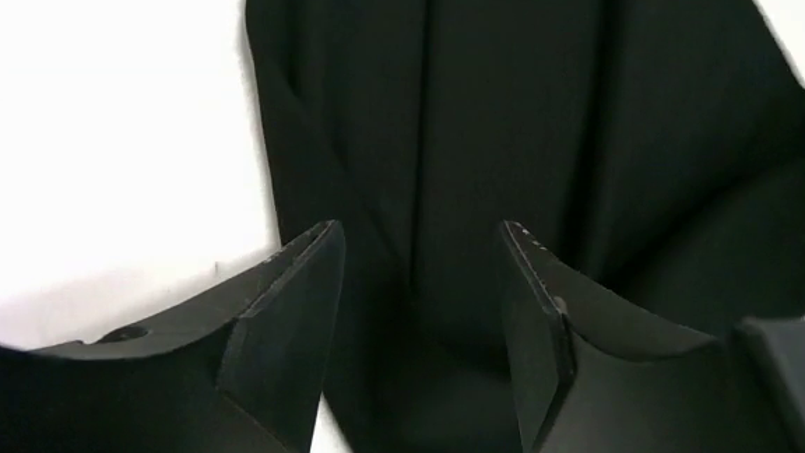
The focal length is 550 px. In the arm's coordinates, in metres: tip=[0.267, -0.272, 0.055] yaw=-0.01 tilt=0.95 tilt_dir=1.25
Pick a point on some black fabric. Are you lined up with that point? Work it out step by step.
Black fabric: at (505, 25)
Going straight down, the gripper lands at: (374, 223)
Offset right in the picture ~ 0.049 m
Offset up in the picture ~ 0.071 m
Picture right, in the arm's axes = (cos(yaw), sin(yaw)) = (cos(-0.01), sin(-0.01)) = (1.000, -0.010)
Picture up, in the arm's axes = (-sin(yaw), cos(yaw)) = (0.010, 1.000)
Move = offset right * picture right + offset up * picture up = 0.049 * (1.000, -0.010) + 0.071 * (0.010, 1.000) = (0.050, 0.071) m
Target = tip + move = (0.267, -0.272) + (0.050, 0.071) = (0.317, -0.201) m
Distance to move = sqrt(0.050**2 + 0.071**2) = 0.087 m
Lined up (within 0.02 m)? 0.087 >= 0.02, so no
